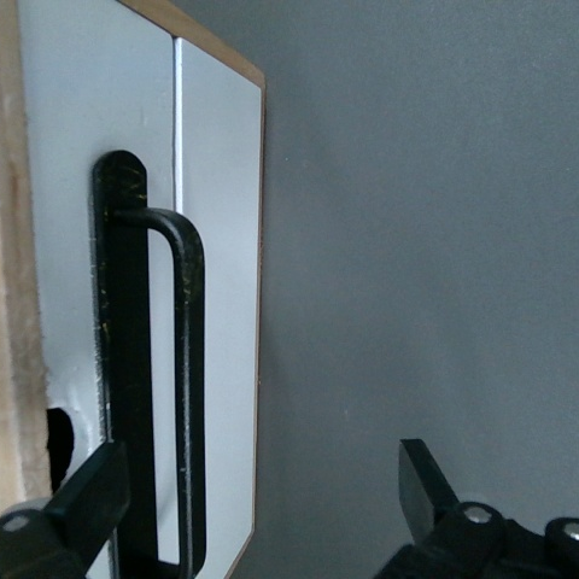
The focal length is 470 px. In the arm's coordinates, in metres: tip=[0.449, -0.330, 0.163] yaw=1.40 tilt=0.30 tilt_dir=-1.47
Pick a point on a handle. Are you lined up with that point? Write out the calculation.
Handle: at (188, 386)
Where the gripper would land: (351, 342)
Error right in the image ~ -0.033 m
Error up in the image ~ 0.025 m, after correcting for the viewing angle (in raw pixels, the point is below the landing spot)
Image right, in the arm's axes = (cos(yaw), sin(yaw)) = (cos(1.40), sin(1.40)) = (0.170, 0.985)
Image up, in the arm's axes = (-sin(yaw), cos(yaw)) = (-0.985, 0.170)
Move = error right * image right + error up * image up = -0.033 * (0.170, 0.985) + 0.025 * (-0.985, 0.170) = (-0.030, -0.028) m
New position = tip + move = (0.449, -0.330) + (-0.030, -0.028) = (0.419, -0.358) m
Length of the move = sqrt((-0.030)**2 + (-0.028)**2) = 0.041 m
Lined up (within 0.02 m)? 0.041 >= 0.02, so no
